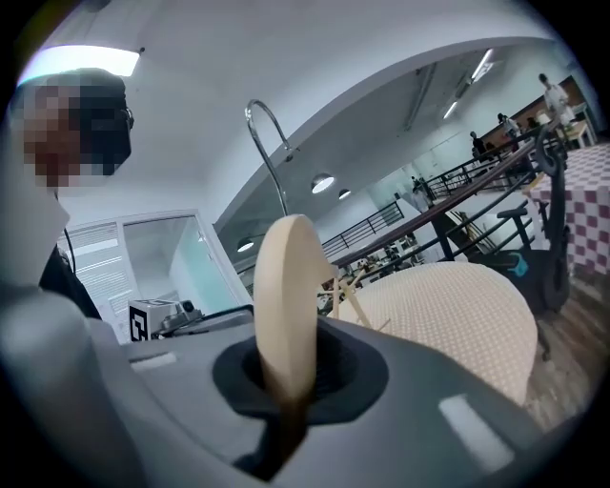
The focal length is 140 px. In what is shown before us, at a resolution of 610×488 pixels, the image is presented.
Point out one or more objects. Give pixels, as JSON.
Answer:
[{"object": "pale wooden clothes hanger", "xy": [286, 304]}, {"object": "metal hook", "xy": [259, 145]}]

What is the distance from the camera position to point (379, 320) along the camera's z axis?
603 millimetres

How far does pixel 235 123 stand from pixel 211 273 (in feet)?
6.414

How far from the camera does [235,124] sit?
4.620 feet

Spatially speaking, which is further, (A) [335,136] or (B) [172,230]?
(A) [335,136]

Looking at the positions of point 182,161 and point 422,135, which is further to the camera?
point 422,135

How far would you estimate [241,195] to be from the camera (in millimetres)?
1587

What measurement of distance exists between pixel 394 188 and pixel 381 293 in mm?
6958

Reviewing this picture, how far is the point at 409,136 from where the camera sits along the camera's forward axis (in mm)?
4498

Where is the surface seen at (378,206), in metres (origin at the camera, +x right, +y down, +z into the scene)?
(3.497, -1.794, 6.346)

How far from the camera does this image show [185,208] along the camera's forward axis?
59.18 inches

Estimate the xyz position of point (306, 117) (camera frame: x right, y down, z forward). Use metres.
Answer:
(0.005, -1.100, 1.017)

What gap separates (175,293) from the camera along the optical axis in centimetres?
117.8

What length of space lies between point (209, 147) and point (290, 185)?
11.997 ft

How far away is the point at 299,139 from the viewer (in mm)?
1217

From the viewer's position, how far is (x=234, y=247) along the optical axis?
4847mm

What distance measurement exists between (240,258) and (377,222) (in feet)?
20.126

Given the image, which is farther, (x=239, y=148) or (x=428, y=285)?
(x=239, y=148)
